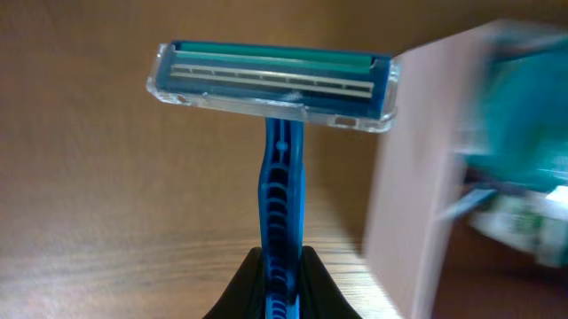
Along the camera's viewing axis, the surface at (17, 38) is 8 inches out.
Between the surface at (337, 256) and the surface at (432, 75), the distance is 7 inches.
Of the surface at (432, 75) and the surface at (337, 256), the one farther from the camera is the surface at (337, 256).
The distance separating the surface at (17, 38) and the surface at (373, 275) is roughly 14 inches.
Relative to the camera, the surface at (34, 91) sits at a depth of 9 inches.
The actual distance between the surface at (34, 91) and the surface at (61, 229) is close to 4 inches.
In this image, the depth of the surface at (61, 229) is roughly 9 inches.
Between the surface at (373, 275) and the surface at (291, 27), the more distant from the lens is the surface at (373, 275).
